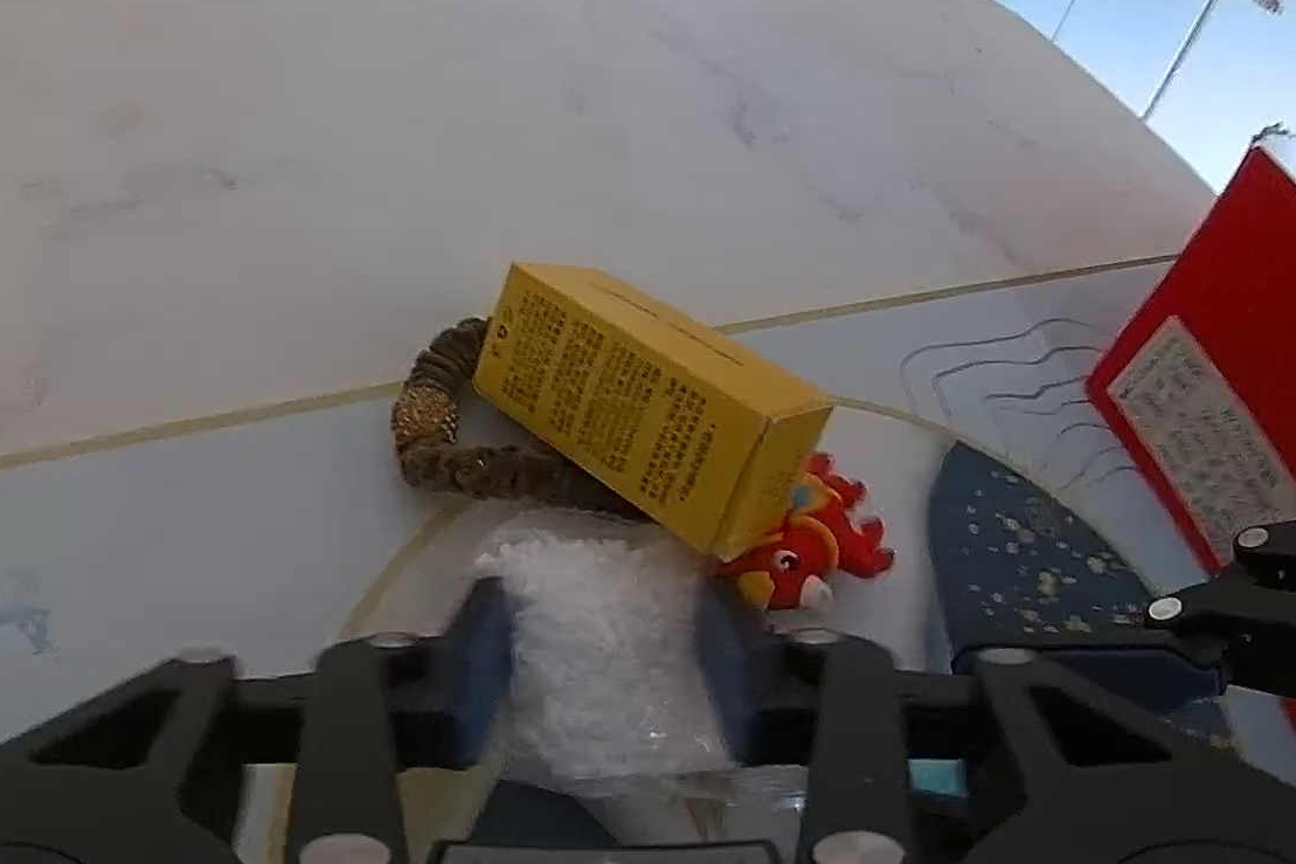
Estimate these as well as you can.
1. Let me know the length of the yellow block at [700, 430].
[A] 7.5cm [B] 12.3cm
[A]
